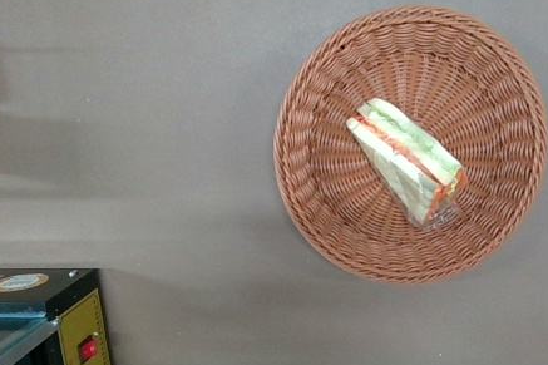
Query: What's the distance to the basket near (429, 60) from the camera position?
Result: 54 cm
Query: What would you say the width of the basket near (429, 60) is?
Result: 29 cm
